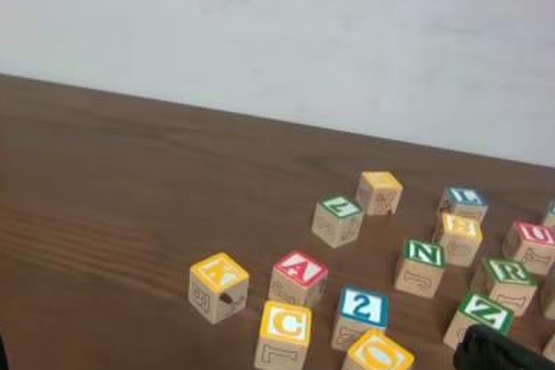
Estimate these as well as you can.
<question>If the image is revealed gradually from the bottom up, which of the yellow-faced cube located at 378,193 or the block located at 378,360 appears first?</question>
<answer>the block</answer>
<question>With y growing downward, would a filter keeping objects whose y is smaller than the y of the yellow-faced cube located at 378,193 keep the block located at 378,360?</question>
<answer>no</answer>
